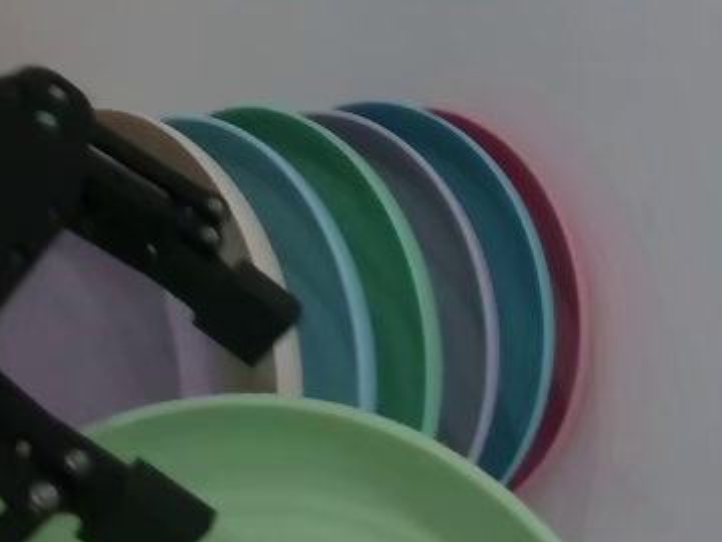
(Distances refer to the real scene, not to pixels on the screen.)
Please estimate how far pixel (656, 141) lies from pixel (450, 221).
8.9 centimeters
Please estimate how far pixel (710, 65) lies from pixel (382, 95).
17.4 centimeters
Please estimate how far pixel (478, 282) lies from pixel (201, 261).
18.9 centimeters
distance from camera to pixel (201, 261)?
29.6 centimeters
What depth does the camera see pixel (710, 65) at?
45.6 centimeters
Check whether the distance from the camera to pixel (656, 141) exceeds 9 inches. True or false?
true
